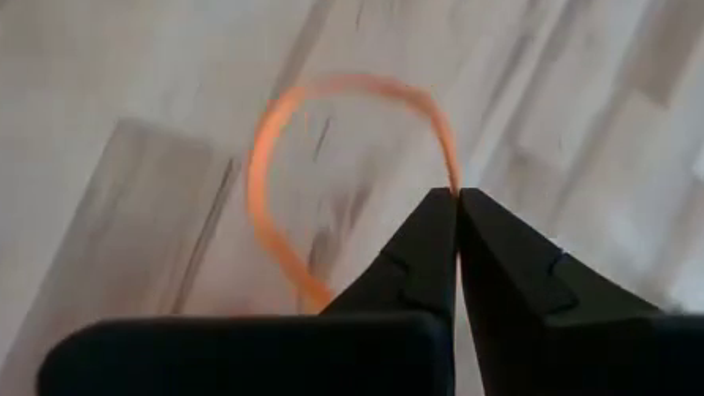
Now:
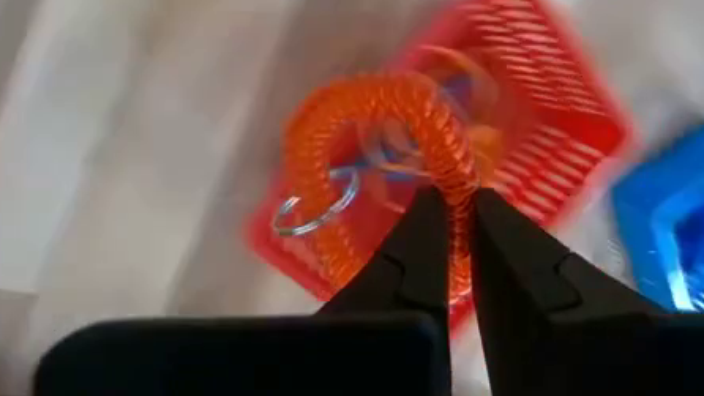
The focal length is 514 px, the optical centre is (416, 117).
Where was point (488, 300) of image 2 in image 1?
on the gripper
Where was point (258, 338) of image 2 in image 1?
on the gripper
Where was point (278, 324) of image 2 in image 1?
on the gripper
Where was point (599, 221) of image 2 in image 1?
out of view
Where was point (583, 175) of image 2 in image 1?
out of view
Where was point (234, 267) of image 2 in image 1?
out of view
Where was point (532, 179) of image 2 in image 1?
out of view
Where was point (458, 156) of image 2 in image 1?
moved
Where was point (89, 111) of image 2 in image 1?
out of view
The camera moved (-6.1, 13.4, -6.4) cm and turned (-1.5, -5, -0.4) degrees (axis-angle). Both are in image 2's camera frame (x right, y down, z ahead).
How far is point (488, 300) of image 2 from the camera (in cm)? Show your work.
Match in image 1: it moves with the camera, so can't triangulate
Estimated depth ≈ 8.0 cm
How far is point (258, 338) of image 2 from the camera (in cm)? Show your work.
Match in image 1: it moves with the camera, so can't triangulate
Estimated depth ≈ 3.5 cm
